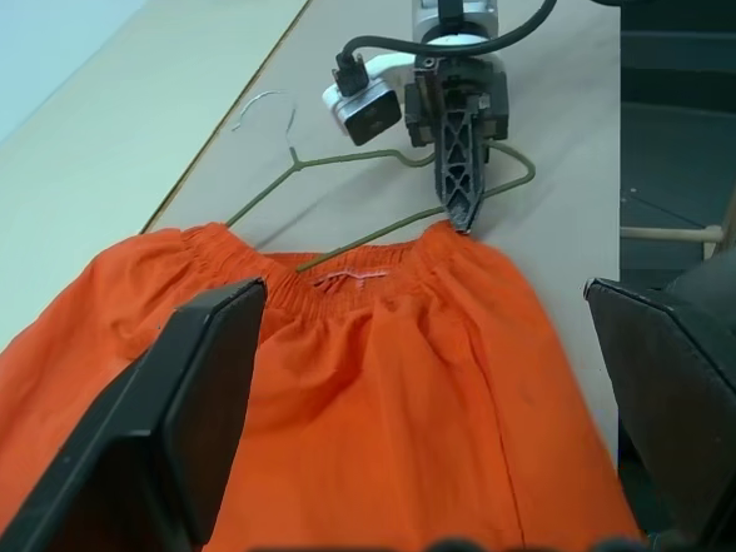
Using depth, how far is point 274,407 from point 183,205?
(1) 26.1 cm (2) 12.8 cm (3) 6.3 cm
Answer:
(1) 26.1 cm
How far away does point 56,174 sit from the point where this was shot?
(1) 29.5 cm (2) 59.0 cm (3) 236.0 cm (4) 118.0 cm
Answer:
(2) 59.0 cm
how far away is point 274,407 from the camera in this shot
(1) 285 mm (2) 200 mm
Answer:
(1) 285 mm
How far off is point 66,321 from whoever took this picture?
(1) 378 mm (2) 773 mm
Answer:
(1) 378 mm
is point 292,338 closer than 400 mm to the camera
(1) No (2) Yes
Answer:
(2) Yes
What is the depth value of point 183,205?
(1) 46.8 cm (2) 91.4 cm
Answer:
(1) 46.8 cm
